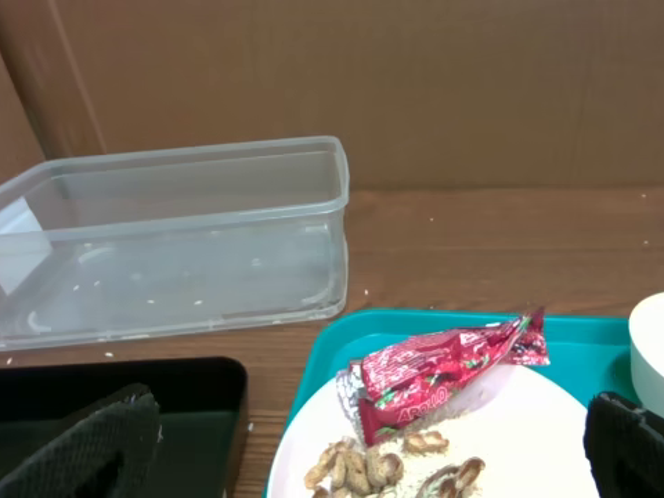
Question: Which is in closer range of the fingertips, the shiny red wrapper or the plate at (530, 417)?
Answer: the shiny red wrapper

